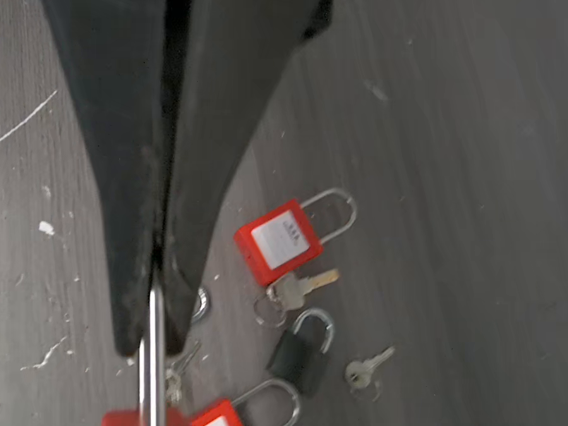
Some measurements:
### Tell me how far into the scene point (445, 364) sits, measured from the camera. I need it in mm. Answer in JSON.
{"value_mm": 327}

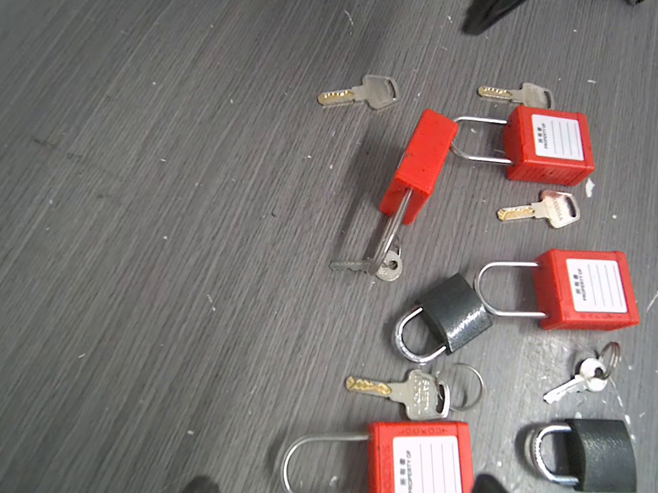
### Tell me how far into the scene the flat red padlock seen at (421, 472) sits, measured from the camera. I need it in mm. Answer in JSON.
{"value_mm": 181}

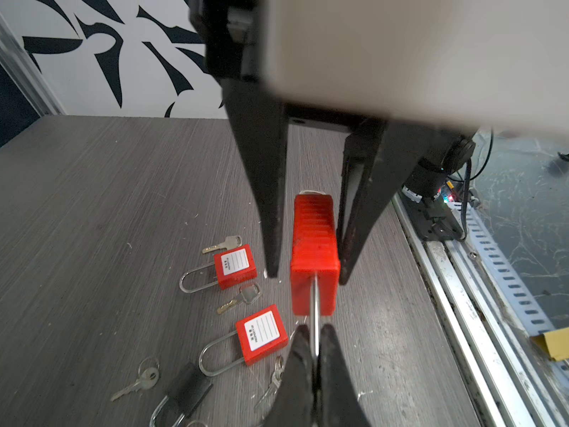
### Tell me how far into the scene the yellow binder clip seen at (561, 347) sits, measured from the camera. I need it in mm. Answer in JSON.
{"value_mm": 228}

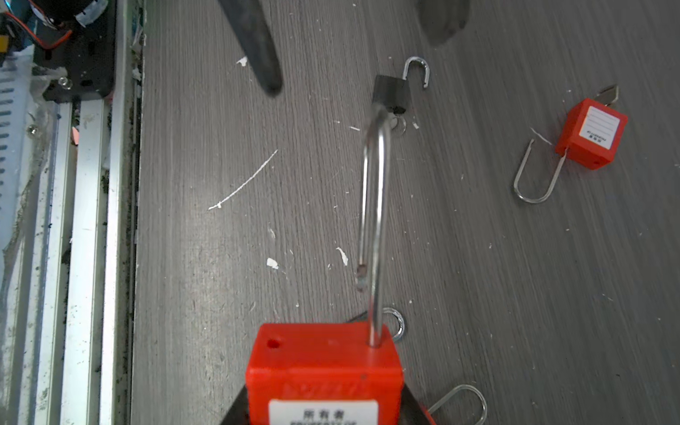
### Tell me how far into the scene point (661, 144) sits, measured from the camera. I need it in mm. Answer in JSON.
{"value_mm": 300}

